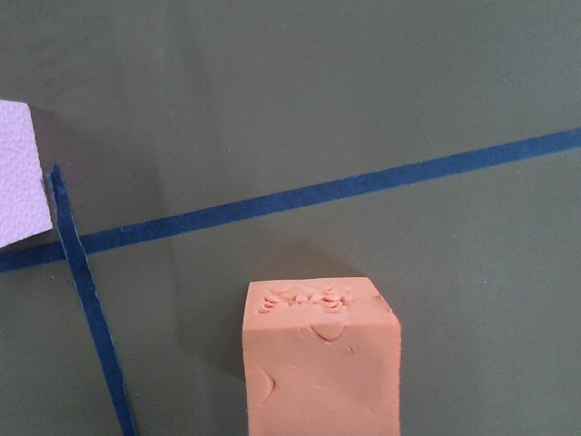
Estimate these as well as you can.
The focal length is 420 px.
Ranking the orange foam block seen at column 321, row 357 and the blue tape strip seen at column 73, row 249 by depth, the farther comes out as the blue tape strip.
